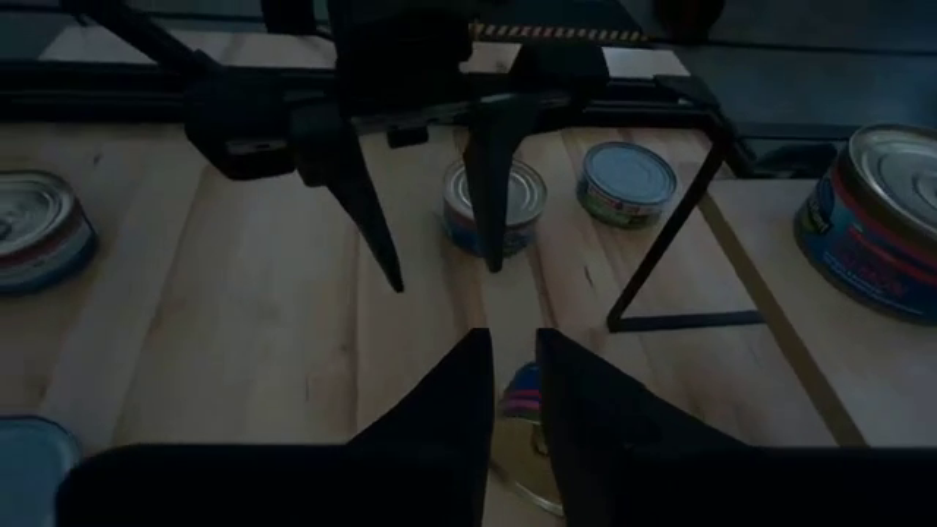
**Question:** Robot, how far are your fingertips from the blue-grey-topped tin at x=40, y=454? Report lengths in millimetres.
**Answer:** 269 mm

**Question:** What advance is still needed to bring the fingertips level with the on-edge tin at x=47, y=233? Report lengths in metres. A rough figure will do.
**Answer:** 0.20 m

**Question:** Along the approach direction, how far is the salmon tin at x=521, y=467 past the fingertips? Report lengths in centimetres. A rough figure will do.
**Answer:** 11 cm

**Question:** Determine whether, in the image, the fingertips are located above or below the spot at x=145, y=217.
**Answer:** Below

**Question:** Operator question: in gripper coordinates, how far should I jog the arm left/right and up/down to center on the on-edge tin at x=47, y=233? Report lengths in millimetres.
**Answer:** Left 289 mm and down 33 mm

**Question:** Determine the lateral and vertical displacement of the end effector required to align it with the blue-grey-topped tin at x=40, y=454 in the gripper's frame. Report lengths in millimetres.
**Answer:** Left 226 mm and down 115 mm

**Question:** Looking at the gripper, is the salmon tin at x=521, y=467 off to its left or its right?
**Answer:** Right

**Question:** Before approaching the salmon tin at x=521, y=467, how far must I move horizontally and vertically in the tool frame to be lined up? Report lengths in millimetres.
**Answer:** Right 17 mm and down 141 mm

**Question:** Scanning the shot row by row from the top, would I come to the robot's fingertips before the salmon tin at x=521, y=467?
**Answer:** Yes

